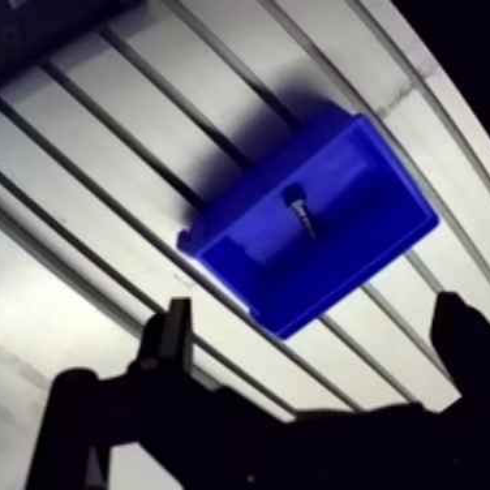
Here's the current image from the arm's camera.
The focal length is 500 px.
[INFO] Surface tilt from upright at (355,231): 7 degrees
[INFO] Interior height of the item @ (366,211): 7.2 cm
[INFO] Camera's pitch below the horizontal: 64 degrees
